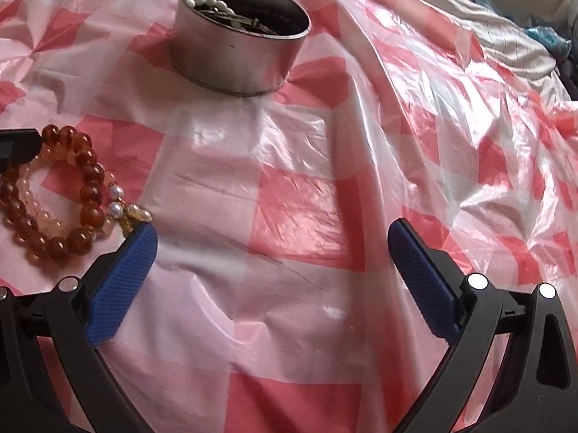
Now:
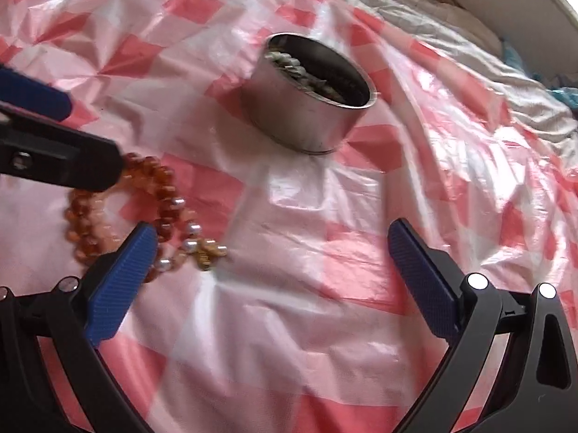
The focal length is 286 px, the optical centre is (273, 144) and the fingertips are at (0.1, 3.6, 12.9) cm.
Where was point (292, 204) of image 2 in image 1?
[218, 149]
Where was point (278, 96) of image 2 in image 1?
[201, 38]
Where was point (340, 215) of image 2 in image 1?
[276, 158]
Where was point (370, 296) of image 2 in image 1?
[313, 250]
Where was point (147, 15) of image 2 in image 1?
out of view
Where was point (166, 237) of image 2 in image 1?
[94, 203]
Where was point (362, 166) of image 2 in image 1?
[304, 103]
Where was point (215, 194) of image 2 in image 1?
[132, 149]
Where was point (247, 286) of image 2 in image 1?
[166, 248]
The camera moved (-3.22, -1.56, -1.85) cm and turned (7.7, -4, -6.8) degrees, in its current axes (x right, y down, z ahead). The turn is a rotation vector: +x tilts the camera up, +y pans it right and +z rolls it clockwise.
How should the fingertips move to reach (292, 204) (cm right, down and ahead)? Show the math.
In image 1: (218, 149)
Lens distortion: small
Corrected for the turn = (218, 149) rotated by (-7.7, 4, 6.8) degrees = (236, 182)
Shift in x = 236 − 292 = -56 px
Pixels from centre = 236 − 273 = -37 px
Depth = (focal length × move right − pixels from centre × move ahead) ÷ shift = (286 × (-3.22) − (-37) × (-1.85)) ÷ (-56) = (-920.92 − 68.45) ÷ (-56) = -989.37 ÷ (-56) = 17.7 cm
Right of the camera = (x − centre x) × depth ÷ focal length = (292 − 273) × 17.7 ÷ 286 = 1.2 cm
Down from the camera = (y − centre y) × depth ÷ focal length = (204 − 144) × 17.7 ÷ 286 = 3.7 cm
From the fingertips = (right, down, depth) − fingertips = (1.2, 3.7, 17.7) − (0.1, 3.6, 12.9) = (1.1, 0.1, 4.8) cm
Would the fingertips close on that exact spot? no
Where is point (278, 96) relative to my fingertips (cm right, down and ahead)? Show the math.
In image 1: (201, 38)
Lens distortion: too large to triangulate
Depth ≈ 19.2 cm
Right of the camera = (x − centre x) × depth ÷ focal length = (278 − 273) × 19.2 ÷ 286 = 0.3 cm
Down from the camera = (y − centre y) × depth ÷ focal length = (96 − 144) × 19.2 ÷ 286 = -3.2 cm
From the fingertips = (right, down, depth) − fingertips = (0.3, -3.2, 19.2) − (0.1, 3.6, 12.9) = (0.2, -6.8, 6.3) cm
Would the fingertips close on that exact spot? no
